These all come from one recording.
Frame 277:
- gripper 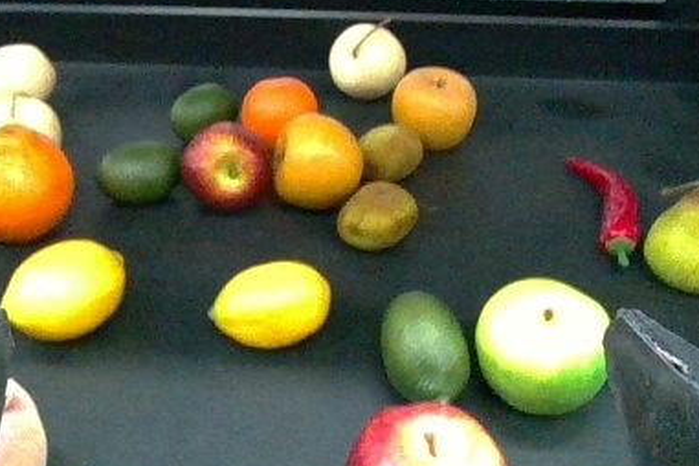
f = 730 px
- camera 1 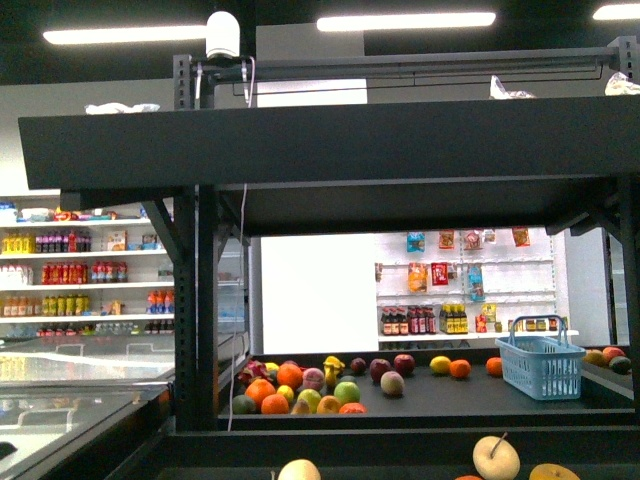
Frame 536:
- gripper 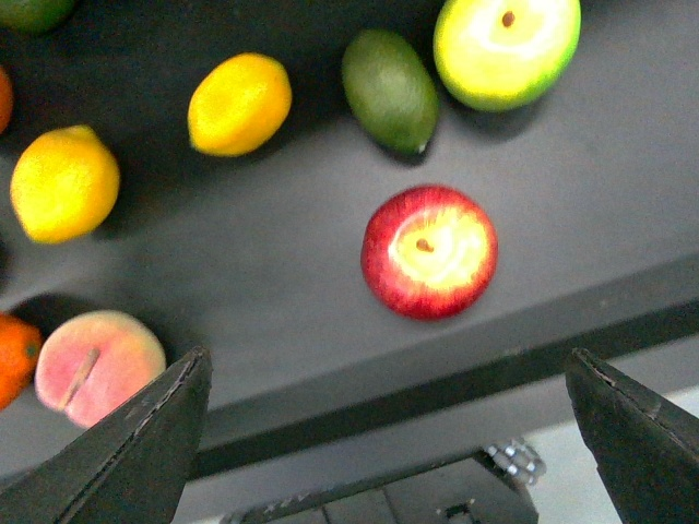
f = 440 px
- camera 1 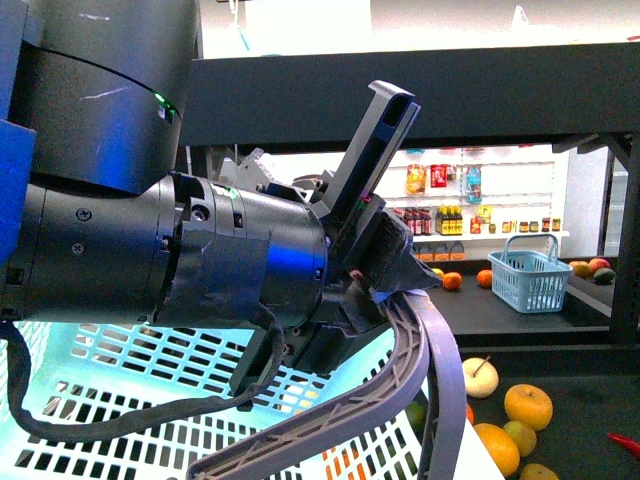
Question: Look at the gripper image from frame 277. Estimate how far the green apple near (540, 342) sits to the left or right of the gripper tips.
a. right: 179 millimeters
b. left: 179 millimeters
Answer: a

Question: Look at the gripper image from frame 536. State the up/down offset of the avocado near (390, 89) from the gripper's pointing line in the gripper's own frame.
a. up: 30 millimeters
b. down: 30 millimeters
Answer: a

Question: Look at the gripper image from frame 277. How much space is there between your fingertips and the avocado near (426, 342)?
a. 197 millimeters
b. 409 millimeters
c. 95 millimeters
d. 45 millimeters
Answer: b

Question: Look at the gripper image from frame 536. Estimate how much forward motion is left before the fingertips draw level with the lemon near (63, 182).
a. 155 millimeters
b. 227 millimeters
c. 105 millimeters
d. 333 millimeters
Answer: b

